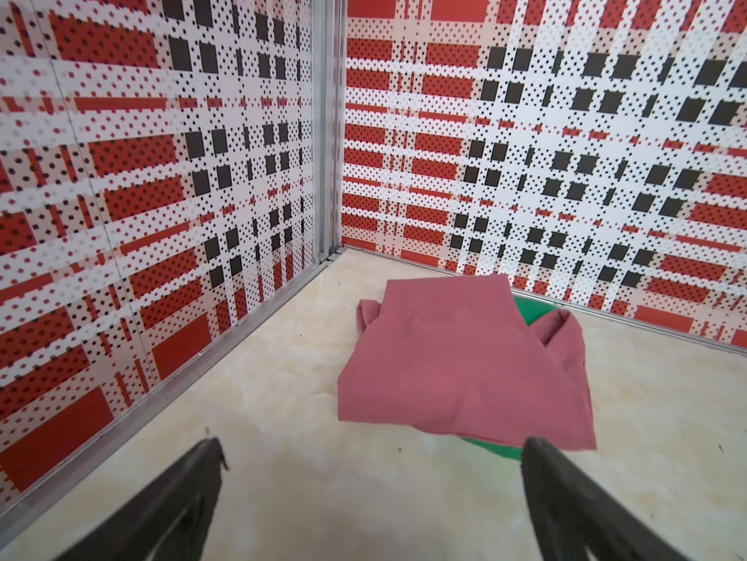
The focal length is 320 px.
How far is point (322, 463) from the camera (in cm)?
22.8
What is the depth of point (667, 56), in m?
0.34
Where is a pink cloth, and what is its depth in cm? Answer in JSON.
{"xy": [450, 369], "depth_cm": 22.9}
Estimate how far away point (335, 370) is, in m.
0.30
